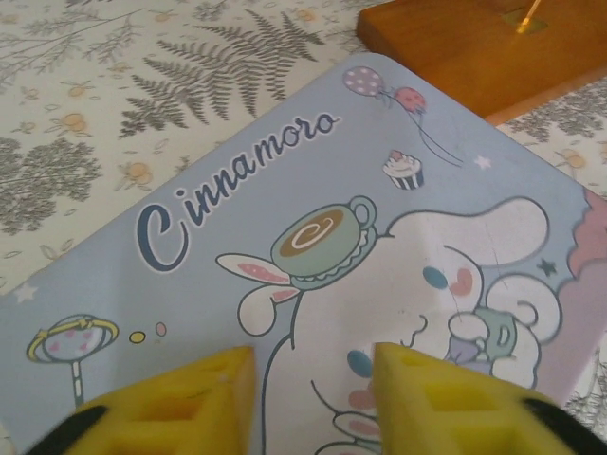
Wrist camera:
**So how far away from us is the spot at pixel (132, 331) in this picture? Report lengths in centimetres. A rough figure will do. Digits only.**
10

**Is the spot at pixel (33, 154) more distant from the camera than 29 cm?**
No

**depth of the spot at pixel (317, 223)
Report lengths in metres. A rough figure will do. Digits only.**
0.12

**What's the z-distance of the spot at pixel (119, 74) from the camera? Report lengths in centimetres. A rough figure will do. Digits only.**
25

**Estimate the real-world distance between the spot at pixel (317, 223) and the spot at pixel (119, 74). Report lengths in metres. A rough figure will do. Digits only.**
0.21

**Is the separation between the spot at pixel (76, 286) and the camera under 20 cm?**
Yes

